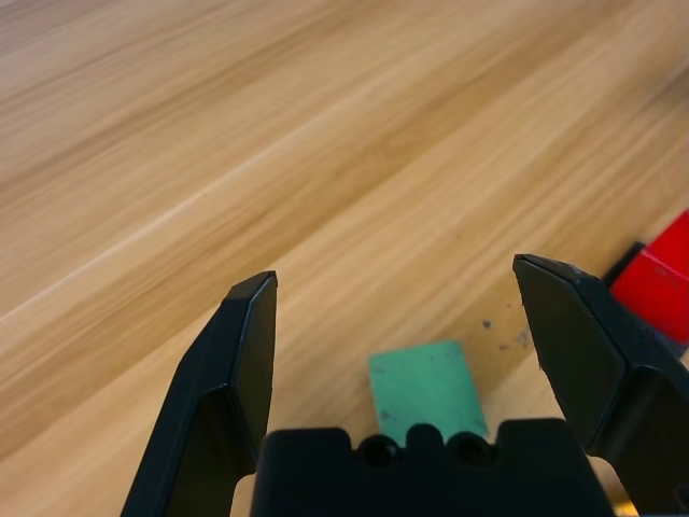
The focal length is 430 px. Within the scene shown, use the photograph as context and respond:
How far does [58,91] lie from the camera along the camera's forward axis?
390 millimetres

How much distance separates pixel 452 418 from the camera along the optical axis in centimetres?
15.8

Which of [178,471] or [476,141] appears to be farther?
[476,141]

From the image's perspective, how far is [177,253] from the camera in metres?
0.268

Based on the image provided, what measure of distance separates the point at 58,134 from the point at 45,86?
0.276 feet

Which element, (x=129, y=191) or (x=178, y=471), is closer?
(x=178, y=471)

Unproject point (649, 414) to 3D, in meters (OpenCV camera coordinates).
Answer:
(0.052, 0.026, 0.073)

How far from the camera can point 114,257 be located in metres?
0.271

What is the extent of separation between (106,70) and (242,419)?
0.441m

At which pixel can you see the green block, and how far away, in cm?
[421, 390], 16.6 cm

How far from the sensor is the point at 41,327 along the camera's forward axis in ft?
0.807

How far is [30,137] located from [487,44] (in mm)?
400

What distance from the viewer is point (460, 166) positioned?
0.951ft

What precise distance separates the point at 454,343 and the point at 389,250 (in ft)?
0.296

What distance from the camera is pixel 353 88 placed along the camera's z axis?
1.157 feet

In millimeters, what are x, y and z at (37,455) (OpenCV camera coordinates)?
(-150, 94, 205)

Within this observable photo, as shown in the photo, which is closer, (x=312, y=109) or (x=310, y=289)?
(x=310, y=289)

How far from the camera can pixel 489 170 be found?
28.5 cm
